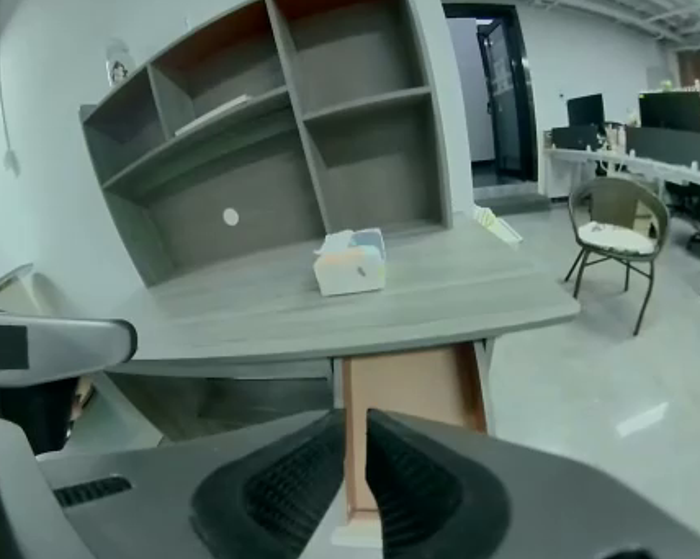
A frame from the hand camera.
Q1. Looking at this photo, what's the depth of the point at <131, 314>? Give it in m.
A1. 0.478 m

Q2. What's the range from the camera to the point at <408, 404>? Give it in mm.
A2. 305 mm

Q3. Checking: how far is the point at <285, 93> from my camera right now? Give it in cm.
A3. 40.1 cm

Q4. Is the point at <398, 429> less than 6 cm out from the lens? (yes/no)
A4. no

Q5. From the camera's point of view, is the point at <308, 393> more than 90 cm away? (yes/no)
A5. no

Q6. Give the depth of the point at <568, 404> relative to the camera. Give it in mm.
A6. 669 mm

